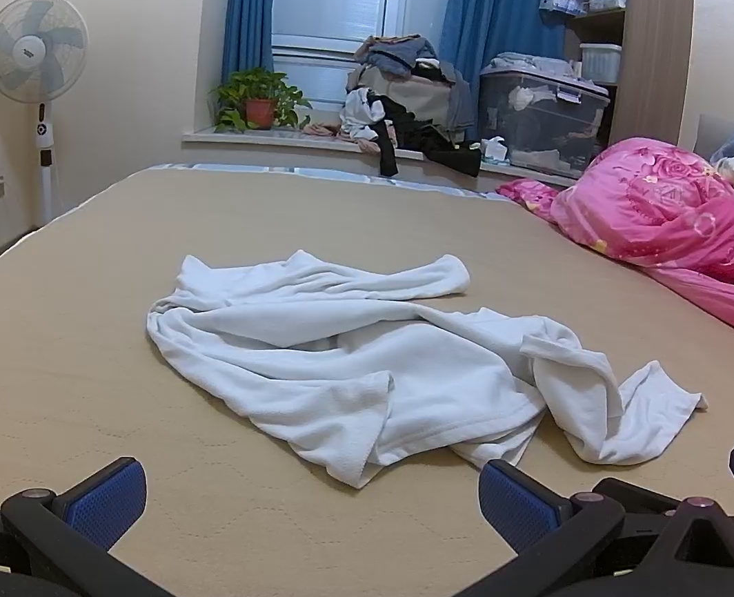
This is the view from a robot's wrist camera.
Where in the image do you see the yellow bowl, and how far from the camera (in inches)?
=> No yellow bowl in view.
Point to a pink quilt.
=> (695, 224)
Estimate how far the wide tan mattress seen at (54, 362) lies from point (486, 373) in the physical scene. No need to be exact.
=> 17 inches.
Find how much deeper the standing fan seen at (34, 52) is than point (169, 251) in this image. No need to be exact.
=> 28 inches.
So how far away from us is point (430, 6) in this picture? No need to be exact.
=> 102 inches.
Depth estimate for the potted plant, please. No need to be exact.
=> 93 inches.
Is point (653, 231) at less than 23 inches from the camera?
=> No.
